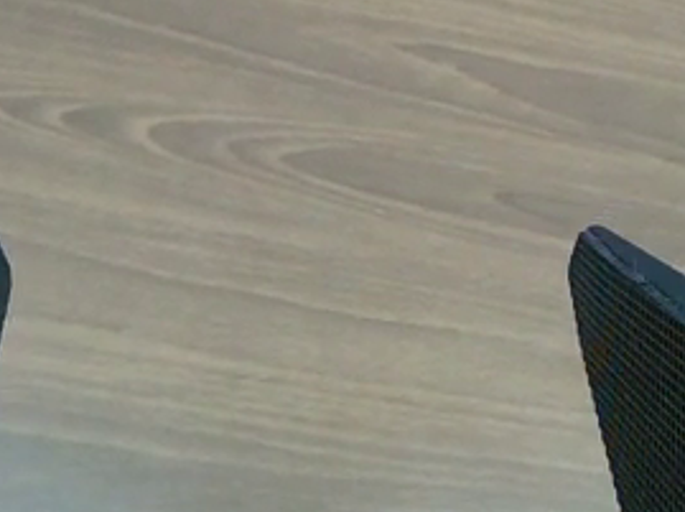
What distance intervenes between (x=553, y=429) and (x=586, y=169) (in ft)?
0.415

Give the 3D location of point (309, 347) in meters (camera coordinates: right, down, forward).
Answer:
(-0.013, 0.033, 0.382)

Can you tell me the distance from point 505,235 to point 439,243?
3.1 cm

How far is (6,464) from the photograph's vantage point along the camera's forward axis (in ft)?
1.108

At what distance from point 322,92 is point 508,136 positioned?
0.087 meters

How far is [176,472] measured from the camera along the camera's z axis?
350mm

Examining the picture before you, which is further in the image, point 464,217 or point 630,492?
point 464,217

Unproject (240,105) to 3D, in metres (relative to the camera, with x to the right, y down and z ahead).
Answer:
(-0.044, -0.065, 0.426)

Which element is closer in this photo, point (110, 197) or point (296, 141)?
point (110, 197)

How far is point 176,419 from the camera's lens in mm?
358

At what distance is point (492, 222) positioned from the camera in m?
0.428

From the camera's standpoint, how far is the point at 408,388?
38.4 centimetres

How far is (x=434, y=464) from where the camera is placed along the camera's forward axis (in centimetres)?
37.2

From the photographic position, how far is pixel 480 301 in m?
0.408

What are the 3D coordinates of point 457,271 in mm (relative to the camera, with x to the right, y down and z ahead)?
(47, 5, 413)

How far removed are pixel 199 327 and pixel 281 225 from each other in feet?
0.182

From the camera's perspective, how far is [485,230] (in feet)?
1.394

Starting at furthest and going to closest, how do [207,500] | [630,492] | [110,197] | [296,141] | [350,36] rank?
[350,36] > [296,141] > [110,197] > [207,500] > [630,492]

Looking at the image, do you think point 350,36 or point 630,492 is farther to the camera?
point 350,36

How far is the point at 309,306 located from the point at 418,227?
6.1 centimetres

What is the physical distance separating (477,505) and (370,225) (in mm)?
116

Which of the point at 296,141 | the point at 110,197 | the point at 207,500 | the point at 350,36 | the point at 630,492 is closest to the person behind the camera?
the point at 630,492

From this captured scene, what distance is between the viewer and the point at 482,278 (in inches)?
16.30
